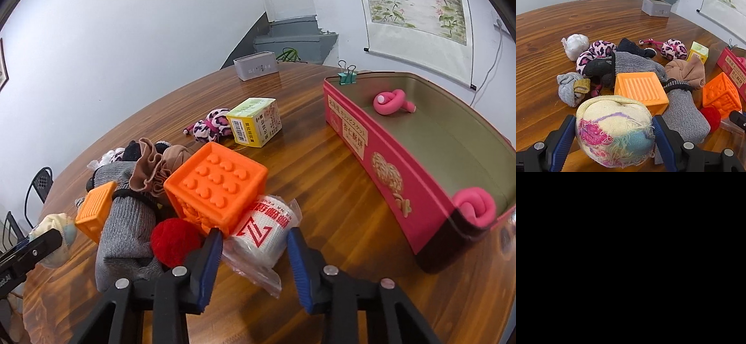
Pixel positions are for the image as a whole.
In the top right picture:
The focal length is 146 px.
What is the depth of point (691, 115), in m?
0.152
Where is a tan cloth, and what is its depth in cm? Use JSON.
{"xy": [687, 69], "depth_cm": 20.0}
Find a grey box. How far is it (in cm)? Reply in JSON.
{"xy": [656, 7], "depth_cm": 51.9}
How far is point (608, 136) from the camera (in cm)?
8.6
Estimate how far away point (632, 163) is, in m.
0.088
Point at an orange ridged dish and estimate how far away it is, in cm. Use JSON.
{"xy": [640, 88], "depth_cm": 17.1}
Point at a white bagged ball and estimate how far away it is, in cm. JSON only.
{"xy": [576, 45], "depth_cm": 26.1}
